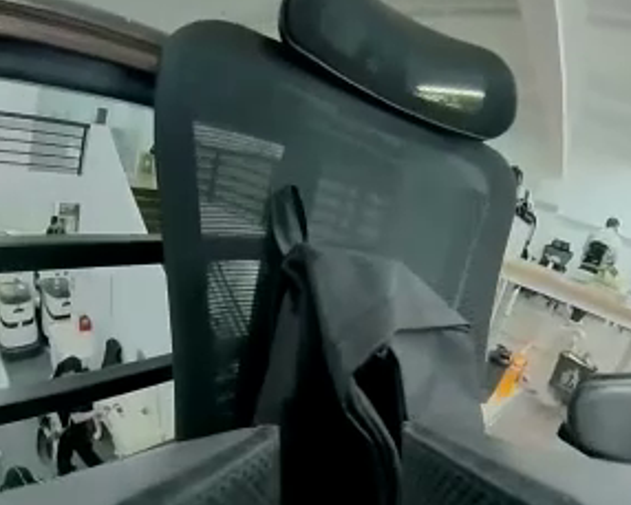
Seen from the camera, pixel (552, 102) lies further off than pixel (393, 206) by about 1.99 m.
From the lens, pixel (263, 16) is about 4.31 m away.
The straight-line distance between pixel (393, 206) and pixel (477, 14) is 4.25 m.
Pixel (477, 14) has a depth from the camera of 3.15 m.
As the crow flies, pixel (552, 102) to pixel (107, 31) is 3.30 m.
The estimated distance from pixel (506, 221) to pixel (263, 16) is 5.23 m.
Between pixel (107, 31) and pixel (393, 124), the one that comes first in depth is pixel (107, 31).
